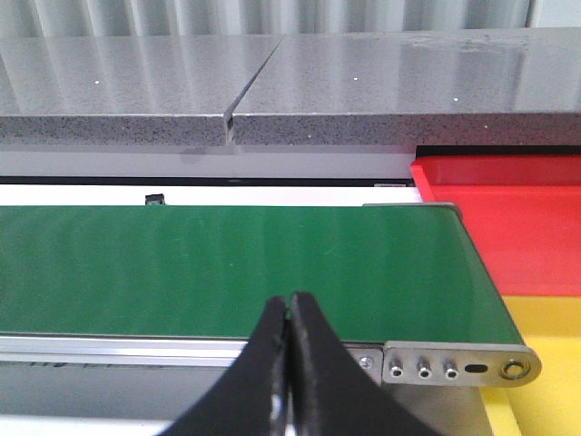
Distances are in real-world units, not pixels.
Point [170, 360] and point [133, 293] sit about 5.3cm from each other.
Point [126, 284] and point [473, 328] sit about 21.2cm from each other.
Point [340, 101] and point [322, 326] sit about 48.2cm from each other.
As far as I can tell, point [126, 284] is 29.2cm from the camera.
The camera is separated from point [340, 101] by 54.7cm.
